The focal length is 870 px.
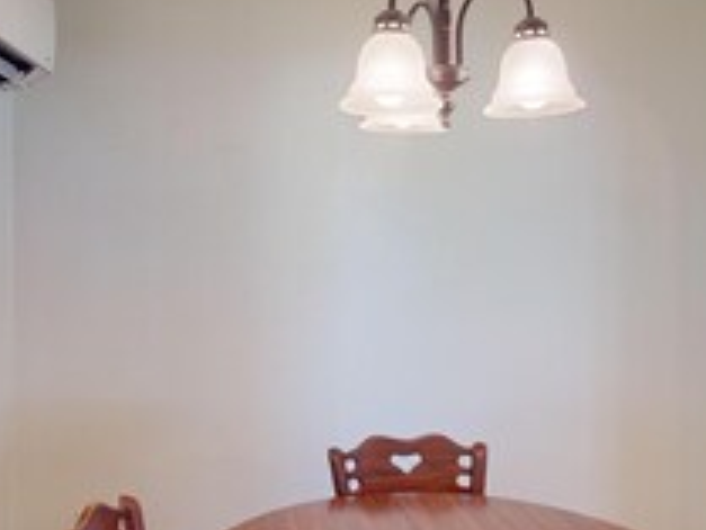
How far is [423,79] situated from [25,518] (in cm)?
245

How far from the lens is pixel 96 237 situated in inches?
129

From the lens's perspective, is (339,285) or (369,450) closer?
(369,450)

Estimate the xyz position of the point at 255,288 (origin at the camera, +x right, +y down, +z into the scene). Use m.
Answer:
(-0.38, 0.10, 3.28)

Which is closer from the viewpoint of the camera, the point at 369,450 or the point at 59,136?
the point at 369,450

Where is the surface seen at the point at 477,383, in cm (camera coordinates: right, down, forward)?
(47, 46, 329)

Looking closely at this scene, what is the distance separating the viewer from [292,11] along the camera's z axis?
3334 millimetres

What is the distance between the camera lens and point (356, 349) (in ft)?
10.8

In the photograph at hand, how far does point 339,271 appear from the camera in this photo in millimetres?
3303

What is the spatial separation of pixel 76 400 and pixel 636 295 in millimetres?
2168

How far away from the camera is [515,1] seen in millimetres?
3352

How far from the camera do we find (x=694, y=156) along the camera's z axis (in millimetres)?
3370

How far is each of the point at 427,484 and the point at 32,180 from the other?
1.90 meters

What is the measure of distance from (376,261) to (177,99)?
0.96 metres

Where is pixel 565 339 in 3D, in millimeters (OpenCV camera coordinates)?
(803, 297, 3310)

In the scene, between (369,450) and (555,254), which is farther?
(555,254)

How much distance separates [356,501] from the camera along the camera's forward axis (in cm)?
214

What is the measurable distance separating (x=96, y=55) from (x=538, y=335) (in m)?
1.97

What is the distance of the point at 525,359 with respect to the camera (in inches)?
130

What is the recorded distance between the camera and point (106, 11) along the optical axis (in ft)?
10.9

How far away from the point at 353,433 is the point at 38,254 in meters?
1.37
